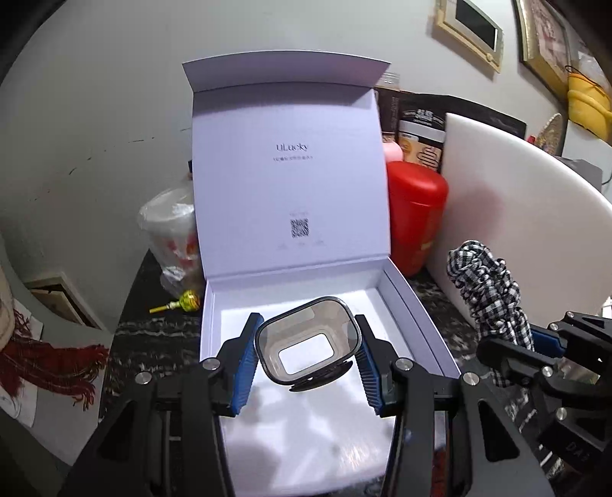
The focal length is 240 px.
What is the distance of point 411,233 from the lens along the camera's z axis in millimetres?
277

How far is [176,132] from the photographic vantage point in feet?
1.094

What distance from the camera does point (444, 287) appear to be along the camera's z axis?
31.0cm

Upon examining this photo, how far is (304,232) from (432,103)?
29.8 cm

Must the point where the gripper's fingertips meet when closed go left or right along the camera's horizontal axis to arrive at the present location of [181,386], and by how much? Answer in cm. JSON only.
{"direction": "left", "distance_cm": 4.3}

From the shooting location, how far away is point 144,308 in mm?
277

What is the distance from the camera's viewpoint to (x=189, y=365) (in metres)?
0.222

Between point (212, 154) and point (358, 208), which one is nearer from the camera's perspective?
point (212, 154)

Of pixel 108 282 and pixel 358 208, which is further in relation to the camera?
pixel 108 282

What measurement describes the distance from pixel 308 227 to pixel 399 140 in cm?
23.9

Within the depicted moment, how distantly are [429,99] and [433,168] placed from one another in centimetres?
11.9

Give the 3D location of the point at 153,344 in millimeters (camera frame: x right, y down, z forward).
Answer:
(-191, 108, 237)

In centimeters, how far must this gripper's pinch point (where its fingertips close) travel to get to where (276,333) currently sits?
3.1

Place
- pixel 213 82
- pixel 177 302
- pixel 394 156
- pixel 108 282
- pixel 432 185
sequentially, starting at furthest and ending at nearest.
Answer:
pixel 108 282, pixel 394 156, pixel 177 302, pixel 432 185, pixel 213 82

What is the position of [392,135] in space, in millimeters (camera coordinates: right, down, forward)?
(137, -194, 314)

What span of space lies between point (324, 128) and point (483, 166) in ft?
0.633

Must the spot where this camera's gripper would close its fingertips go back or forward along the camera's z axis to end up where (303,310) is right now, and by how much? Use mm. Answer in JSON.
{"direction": "back", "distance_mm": 25}

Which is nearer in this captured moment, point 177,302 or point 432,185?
point 432,185

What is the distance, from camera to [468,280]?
0.318 feet

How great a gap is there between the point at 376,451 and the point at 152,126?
1.869ft

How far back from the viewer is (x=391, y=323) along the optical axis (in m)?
0.271

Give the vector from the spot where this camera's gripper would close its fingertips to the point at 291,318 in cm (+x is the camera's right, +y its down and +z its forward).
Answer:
(-0.6, -0.7, -2.5)

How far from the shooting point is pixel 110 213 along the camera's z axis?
1.272 feet

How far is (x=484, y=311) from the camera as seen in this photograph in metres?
0.090

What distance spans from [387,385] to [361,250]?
216 millimetres

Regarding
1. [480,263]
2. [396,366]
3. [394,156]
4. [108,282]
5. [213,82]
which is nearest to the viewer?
[396,366]

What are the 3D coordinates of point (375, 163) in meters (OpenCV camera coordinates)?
(0.084, -0.114, 0.255)
